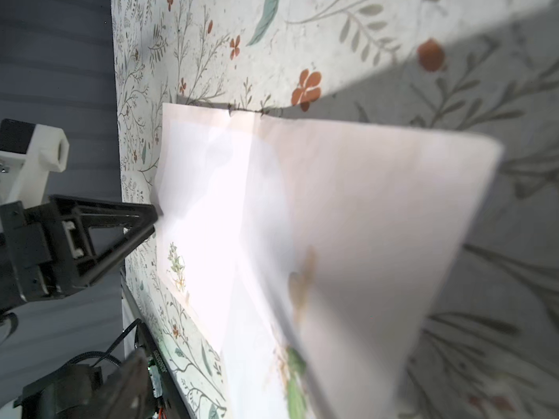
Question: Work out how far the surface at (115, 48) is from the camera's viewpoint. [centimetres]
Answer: about 41.0 cm

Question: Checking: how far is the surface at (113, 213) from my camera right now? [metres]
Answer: about 0.197 m

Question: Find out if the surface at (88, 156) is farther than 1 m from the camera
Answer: nope

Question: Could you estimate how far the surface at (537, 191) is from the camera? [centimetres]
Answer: about 7.6 cm

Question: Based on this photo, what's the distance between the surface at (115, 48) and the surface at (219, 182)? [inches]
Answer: about 16.0 in

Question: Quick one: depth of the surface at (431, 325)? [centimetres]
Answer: about 9.5 cm

